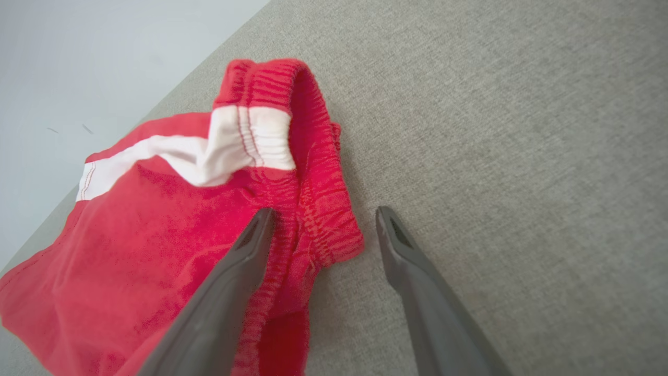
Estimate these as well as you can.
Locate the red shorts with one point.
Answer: (x=156, y=224)
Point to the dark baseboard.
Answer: Can't see any dark baseboard.
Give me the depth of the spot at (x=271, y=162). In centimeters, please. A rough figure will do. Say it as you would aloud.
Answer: Eleven centimetres.
